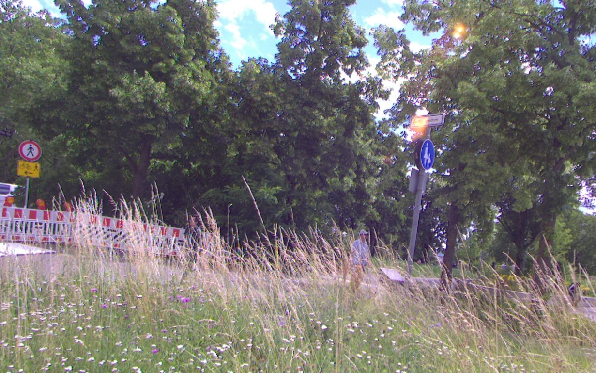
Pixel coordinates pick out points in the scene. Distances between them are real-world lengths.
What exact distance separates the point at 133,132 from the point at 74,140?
21.2 ft

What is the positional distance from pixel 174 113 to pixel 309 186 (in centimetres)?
522

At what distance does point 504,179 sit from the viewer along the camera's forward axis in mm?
9936

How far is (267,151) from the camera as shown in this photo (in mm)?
17045

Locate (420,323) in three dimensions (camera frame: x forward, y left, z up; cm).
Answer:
(531, -142, -152)

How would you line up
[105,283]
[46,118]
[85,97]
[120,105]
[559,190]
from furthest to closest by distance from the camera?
[85,97] → [46,118] → [120,105] → [559,190] → [105,283]

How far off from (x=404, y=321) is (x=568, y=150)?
27.8ft

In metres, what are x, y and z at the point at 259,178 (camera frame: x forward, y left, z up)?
(18.30, 1.40, 0.26)

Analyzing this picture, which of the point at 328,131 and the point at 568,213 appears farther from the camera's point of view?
the point at 328,131

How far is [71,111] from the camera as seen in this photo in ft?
56.0

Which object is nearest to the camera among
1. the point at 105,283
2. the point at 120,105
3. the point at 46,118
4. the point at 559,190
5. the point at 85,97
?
the point at 105,283

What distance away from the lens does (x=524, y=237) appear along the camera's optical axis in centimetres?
2647

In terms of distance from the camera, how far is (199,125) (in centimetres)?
1770

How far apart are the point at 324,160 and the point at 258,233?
12.4ft

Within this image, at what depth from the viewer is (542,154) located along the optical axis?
1076cm

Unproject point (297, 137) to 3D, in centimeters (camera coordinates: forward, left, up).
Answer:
(2321, 0, 219)

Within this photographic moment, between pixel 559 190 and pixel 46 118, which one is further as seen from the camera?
pixel 46 118

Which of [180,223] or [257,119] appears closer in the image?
[180,223]

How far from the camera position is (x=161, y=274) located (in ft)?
17.6

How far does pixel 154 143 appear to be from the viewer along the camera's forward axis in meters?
19.2

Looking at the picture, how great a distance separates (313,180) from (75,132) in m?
9.92

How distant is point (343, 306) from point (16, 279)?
11.0ft

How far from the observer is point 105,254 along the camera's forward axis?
5242 mm
